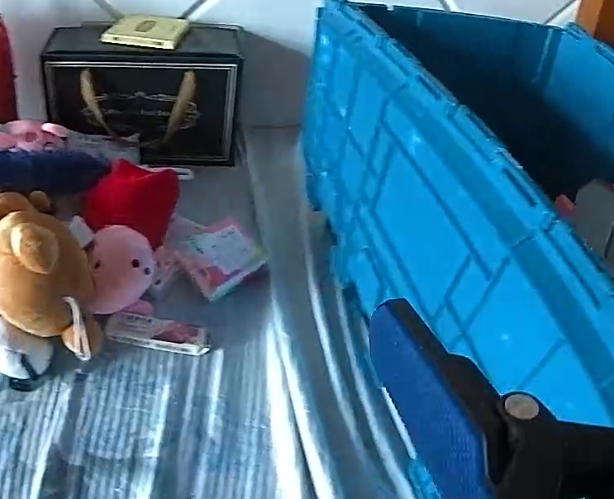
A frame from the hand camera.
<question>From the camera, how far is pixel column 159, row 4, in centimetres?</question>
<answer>Approximately 67.3 cm.</answer>
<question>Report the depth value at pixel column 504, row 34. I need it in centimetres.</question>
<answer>Approximately 59.5 cm.</answer>
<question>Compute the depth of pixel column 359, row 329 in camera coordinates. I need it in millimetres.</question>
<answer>Approximately 563 mm.</answer>
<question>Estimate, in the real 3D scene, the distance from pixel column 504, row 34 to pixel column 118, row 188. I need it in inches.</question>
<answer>Approximately 20.6 in.</answer>
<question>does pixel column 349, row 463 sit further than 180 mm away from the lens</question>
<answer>Yes.</answer>
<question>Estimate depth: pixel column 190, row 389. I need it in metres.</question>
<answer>Approximately 0.480 m.</answer>
